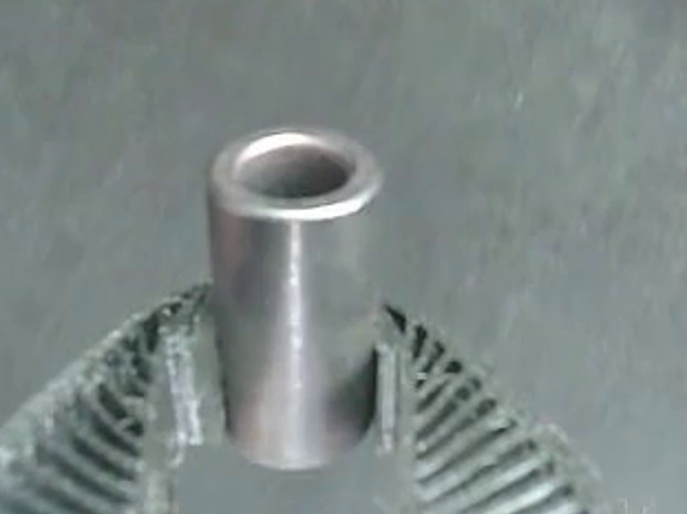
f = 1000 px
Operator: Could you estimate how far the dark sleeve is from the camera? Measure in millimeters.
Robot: Around 111 mm.
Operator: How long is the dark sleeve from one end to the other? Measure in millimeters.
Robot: Around 42 mm.
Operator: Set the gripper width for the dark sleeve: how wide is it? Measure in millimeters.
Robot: Around 19 mm.
